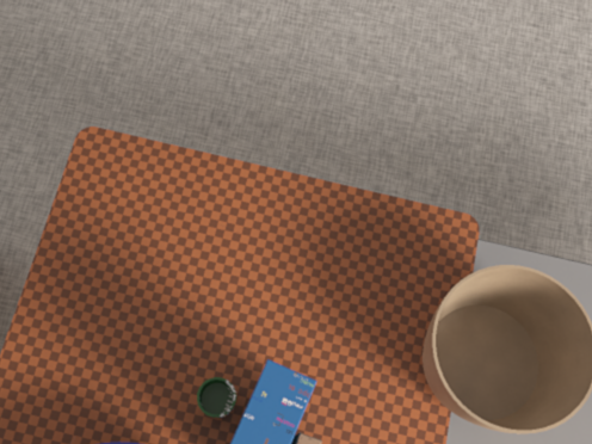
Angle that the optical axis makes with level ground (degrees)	72
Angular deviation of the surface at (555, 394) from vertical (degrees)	9
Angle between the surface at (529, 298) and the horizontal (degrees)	81
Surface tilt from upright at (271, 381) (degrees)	90
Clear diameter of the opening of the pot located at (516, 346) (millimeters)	133
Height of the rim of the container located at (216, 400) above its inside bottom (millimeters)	23
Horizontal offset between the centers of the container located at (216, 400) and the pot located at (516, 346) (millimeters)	248
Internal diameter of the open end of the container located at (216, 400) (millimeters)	30
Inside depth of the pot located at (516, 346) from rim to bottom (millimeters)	93
